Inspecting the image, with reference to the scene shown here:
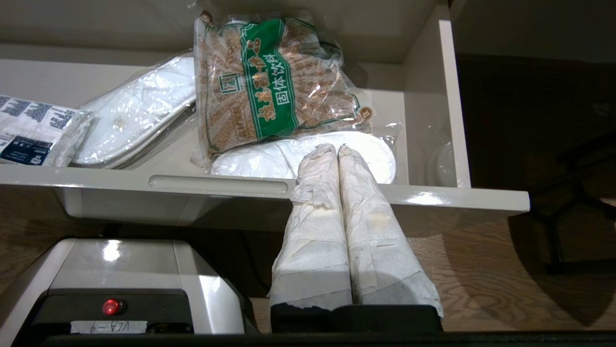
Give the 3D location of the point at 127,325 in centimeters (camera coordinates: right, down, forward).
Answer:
(-32.2, 26.3, 53.6)

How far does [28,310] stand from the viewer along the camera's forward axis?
0.534m

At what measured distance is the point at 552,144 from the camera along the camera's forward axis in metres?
1.018

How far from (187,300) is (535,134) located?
45.01 inches

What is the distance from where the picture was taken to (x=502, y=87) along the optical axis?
3.554 feet

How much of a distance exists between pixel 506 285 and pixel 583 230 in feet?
1.111

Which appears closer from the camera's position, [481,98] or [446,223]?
[446,223]

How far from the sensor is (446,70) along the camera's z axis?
371 mm

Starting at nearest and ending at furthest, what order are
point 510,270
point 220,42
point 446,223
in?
1. point 446,223
2. point 220,42
3. point 510,270

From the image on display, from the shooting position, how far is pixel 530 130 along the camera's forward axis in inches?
40.45

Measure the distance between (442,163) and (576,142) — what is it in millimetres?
991

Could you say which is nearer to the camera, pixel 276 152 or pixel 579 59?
pixel 276 152

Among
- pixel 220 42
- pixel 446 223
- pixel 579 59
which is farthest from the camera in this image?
pixel 579 59

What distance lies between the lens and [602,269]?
771 millimetres

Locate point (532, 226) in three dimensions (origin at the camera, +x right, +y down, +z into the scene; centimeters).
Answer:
(68.1, 15.9, 94.2)

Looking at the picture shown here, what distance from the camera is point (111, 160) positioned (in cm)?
44.5

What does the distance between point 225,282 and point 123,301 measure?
0.590 feet

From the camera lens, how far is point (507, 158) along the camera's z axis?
980 millimetres

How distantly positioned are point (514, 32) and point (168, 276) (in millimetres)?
845

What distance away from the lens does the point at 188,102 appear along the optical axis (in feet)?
1.568

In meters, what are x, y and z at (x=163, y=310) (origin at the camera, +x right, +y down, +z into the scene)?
(-0.262, 0.240, 0.544)

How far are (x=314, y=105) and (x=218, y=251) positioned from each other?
1.711ft
